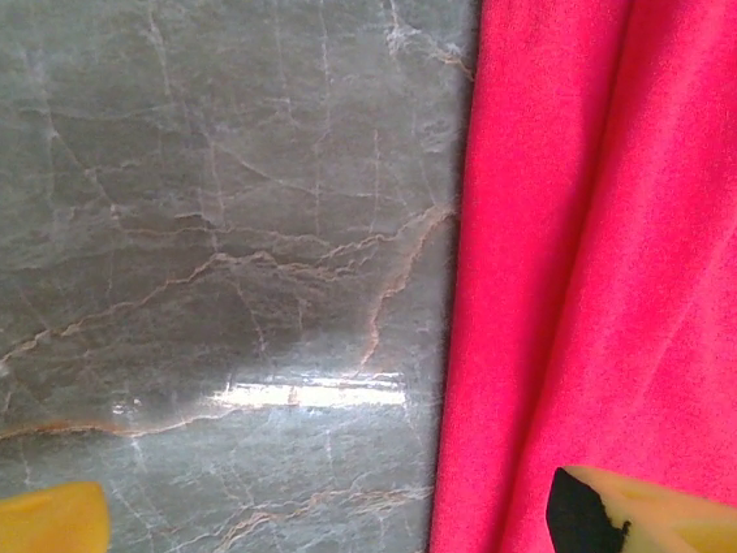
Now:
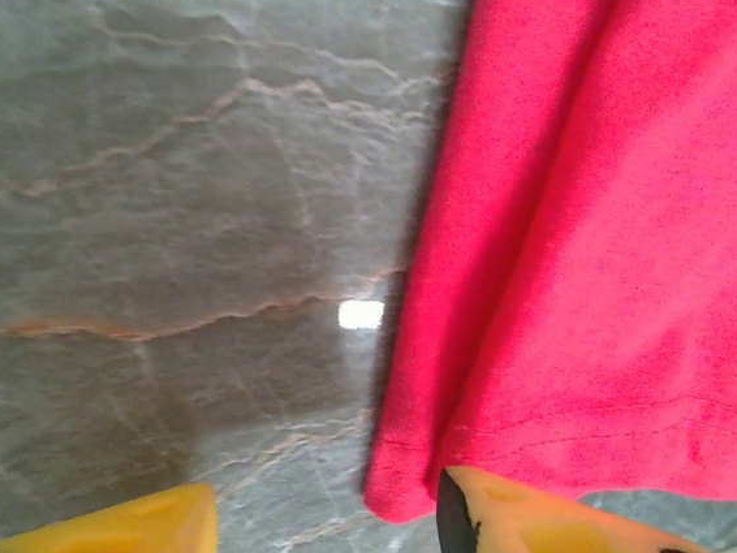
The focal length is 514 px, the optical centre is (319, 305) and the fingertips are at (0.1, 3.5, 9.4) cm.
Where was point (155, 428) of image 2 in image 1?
[144, 505]
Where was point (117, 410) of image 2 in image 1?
[115, 490]
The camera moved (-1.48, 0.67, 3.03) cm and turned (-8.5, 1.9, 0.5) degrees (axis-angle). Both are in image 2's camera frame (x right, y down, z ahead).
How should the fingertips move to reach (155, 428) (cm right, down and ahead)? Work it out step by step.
Same point in image 1: (144, 505)
Lens distortion: small
Without the rotation = (144, 505) rotated by (8.5, -1.9, -0.5) degrees = (134, 425)
Disparity in x = 134 − 155 = -21 px
Pixels from centre = 134 − 319 = -185 px
Depth = (focal length × move right − pixels from centre × move ahead) / disparity = (514 × (-1.48) − (-185) × 3.03) / (-21) = (-760.72 − (-560.55)) / (-21) = -200.17 / (-21) = 9.5 cm
Right of the camera = (x − centre x) × depth / focal length = (155 − 319) × 9.5 / 514 = -3.0 cm
Down from the camera = (y − centre y) × depth / focal length = (428 − 305) × 9.5 / 514 = 2.3 cm
Offset = (right, down, depth) − fingertips = (-3.0, 2.3, 9.5) − (0.1, 3.5, 9.4) = (-3.1, -1.2, 0.1) cm
If I closed now, would that point be between the fingertips? maybe
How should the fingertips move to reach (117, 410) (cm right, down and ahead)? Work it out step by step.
Same point in image 1: (115, 490)
Lens distortion: small
Without the rotation = (115, 490) rotated by (8.5, -1.9, -0.5) degrees = (105, 411)
Disparity in x = 105 − 117 = -12 px
Pixels from centre = 105 − 319 = -214 px
Depth = (focal length × move right − pixels from centre × move ahead) / disparity = (514 × (-1.48) − (-214) × 3.03) / (-12) = (-760.72 − (-648.42)) / (-12) = -112.3 / (-12) = 9.4 cm
Right of the camera = (x − centre x) × depth / focal length = (117 − 319) × 9.4 / 514 = -3.7 cm
Down from the camera = (y − centre y) × depth / focal length = (410 − 305) × 9.4 / 514 = 1.9 cm
Offset = (right, down, depth) − fingertips = (-3.7, 1.9, 9.4) − (0.1, 3.5, 9.4) = (-3.8, -1.6, 0.0) cm
If I closed now, would that point be between the fingertips? maybe
